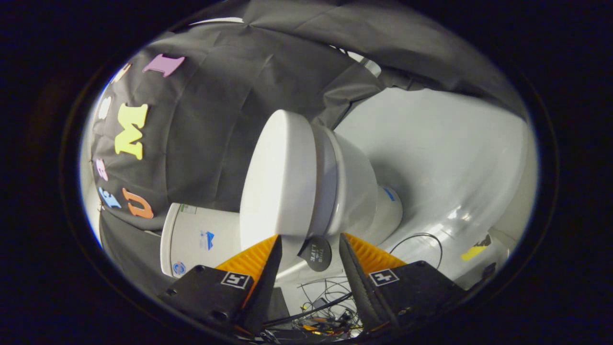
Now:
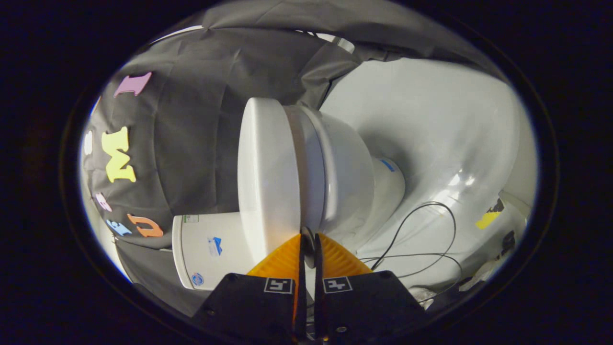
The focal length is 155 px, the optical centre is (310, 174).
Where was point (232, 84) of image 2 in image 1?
[257, 87]
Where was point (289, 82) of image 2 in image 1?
[311, 97]
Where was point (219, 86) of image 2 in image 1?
[245, 87]
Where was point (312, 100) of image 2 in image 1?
[329, 119]
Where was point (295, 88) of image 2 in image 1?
[315, 104]
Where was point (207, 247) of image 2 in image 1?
[198, 240]
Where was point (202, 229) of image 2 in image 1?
[197, 222]
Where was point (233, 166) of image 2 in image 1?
[240, 168]
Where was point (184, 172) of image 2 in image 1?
[191, 163]
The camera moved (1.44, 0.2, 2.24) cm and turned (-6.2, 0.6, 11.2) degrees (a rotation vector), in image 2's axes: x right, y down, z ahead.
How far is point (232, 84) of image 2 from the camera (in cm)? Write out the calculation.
Same point in image 1: (257, 87)
Lens distortion: too large to triangulate
Estimated depth ≈ 62.9 cm
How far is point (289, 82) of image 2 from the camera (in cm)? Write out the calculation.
Same point in image 1: (311, 97)
Lens distortion: too large to triangulate
Estimated depth ≈ 76.5 cm
